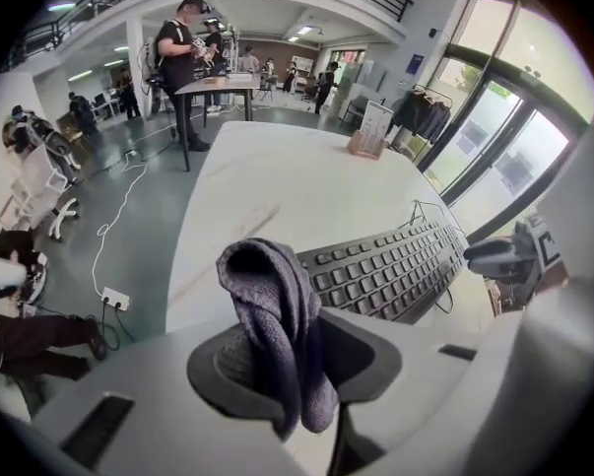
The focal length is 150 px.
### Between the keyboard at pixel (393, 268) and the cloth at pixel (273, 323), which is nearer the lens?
cloth

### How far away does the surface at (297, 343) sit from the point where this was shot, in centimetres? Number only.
7.7

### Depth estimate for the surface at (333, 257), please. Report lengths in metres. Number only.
0.158

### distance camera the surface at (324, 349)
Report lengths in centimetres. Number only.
7.9

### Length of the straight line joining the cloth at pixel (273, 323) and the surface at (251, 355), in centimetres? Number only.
2.7

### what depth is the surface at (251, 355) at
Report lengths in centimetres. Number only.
6.9

